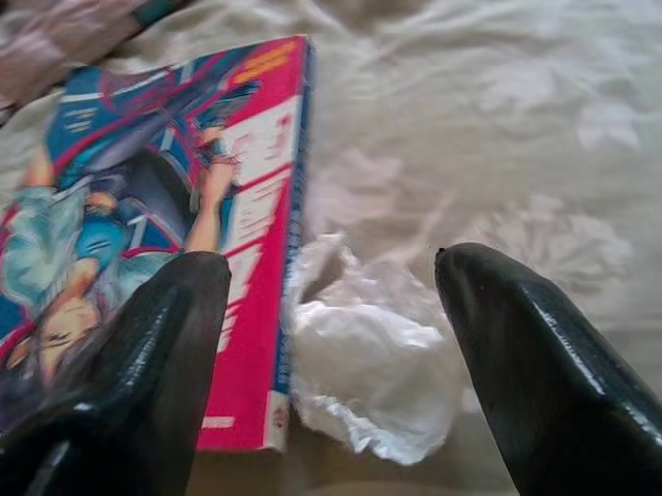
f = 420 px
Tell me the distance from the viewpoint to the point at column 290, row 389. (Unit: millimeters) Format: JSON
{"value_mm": 135}

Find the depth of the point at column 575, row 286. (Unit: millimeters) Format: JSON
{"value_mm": 135}

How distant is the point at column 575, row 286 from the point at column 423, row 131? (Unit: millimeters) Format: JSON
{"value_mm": 93}

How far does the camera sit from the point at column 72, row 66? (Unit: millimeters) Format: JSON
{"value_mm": 282}

